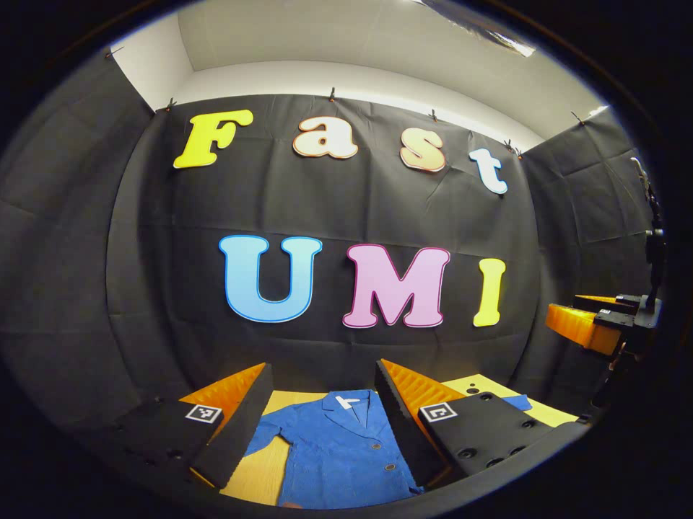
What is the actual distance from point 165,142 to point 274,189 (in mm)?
588

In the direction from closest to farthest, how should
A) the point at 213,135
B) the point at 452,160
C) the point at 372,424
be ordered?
the point at 372,424 → the point at 213,135 → the point at 452,160

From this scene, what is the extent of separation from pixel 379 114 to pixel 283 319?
0.948 meters

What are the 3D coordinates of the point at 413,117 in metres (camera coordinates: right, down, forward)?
(0.301, -0.681, 0.770)

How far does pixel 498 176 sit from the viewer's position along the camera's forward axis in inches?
31.81

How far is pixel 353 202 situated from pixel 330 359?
60.3 centimetres

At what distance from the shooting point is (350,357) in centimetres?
72.7

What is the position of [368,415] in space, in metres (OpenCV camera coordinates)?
(0.086, 0.551, 0.564)

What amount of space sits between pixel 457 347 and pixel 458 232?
500 mm

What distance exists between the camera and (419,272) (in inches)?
29.20

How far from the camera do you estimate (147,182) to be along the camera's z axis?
1.979ft

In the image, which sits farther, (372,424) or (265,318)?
(265,318)

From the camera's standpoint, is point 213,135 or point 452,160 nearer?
point 213,135

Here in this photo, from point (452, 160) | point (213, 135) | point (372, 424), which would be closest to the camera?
point (372, 424)

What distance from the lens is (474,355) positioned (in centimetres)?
78.7

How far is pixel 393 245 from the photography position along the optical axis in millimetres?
741

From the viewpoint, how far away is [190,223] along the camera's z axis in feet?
2.112

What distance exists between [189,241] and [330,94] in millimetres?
868

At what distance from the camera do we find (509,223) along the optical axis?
80.8 cm

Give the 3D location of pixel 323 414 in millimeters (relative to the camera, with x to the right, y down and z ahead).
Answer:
(-57, 546, 559)

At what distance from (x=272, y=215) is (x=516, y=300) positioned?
1075 mm

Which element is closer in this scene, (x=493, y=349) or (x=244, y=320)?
(x=244, y=320)

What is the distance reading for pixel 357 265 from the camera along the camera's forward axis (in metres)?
0.721
